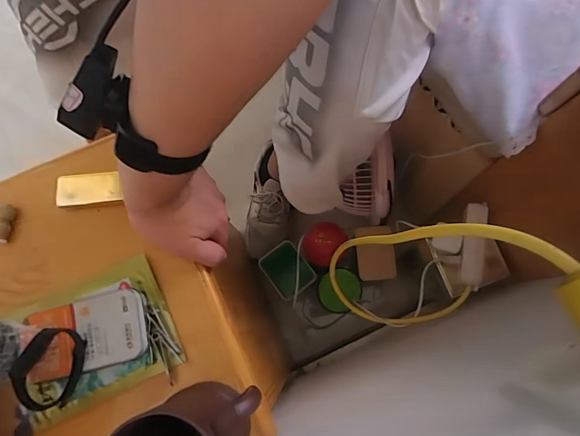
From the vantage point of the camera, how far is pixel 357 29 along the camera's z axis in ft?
1.204

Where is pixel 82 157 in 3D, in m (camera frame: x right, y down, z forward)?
(-0.221, -0.065, 0.424)

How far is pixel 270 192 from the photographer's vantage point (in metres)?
0.783

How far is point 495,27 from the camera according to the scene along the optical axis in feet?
1.360

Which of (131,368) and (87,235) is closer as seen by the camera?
(131,368)

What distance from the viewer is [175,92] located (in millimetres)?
248

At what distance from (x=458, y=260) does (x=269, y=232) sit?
419 mm

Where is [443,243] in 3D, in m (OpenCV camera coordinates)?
(0.232, 0.039, 0.538)

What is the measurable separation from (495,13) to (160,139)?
0.409 meters

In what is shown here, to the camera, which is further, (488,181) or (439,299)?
(439,299)

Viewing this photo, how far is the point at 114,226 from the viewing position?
1.330 ft

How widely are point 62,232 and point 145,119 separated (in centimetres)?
19.9

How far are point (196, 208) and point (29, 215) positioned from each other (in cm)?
18.1

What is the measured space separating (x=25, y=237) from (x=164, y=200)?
0.178 m

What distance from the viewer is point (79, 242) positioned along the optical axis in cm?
40.2

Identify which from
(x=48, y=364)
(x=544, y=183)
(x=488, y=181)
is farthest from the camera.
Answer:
(x=488, y=181)

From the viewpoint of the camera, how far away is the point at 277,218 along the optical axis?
31.99 inches

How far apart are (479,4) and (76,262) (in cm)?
53.6

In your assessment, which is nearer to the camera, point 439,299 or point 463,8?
point 463,8

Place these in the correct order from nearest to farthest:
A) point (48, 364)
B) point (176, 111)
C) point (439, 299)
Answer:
point (176, 111)
point (48, 364)
point (439, 299)

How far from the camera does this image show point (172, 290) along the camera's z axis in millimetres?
383

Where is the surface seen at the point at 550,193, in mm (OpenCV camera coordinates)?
(338, -32, 449)

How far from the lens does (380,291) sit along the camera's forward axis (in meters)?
0.774
